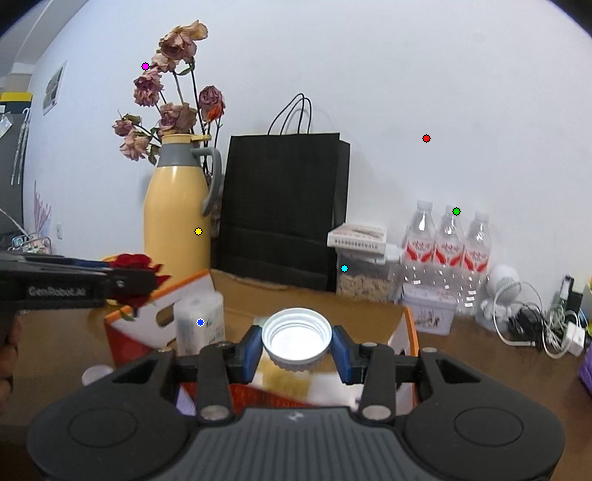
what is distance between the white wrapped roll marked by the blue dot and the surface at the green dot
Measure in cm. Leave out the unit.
49.6
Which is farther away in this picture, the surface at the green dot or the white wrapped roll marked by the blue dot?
surface at the green dot
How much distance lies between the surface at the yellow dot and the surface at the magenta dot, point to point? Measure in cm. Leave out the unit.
81.7
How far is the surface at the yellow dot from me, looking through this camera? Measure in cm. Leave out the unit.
48.9
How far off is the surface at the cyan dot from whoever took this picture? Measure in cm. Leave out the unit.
49.6
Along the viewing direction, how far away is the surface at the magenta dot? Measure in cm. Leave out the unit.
70.7
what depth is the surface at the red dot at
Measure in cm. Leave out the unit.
49.2
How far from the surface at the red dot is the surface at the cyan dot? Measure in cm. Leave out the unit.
33.3
